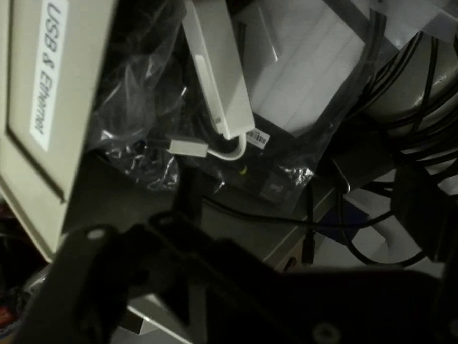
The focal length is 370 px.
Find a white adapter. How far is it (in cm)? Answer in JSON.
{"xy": [207, 21], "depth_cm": 17.6}
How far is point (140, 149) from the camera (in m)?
0.19
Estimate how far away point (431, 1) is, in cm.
20.0
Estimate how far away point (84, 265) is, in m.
0.09
